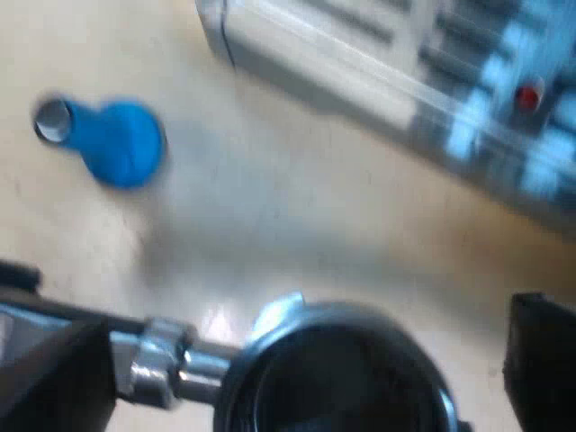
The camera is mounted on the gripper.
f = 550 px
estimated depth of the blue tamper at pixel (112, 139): 29.8 centimeters
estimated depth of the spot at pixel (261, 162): 31.5 centimeters
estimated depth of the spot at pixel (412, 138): 25.4 centimeters
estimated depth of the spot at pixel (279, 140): 31.3 centimeters
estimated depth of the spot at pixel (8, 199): 35.2 centimeters
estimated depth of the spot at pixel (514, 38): 23.3 centimeters
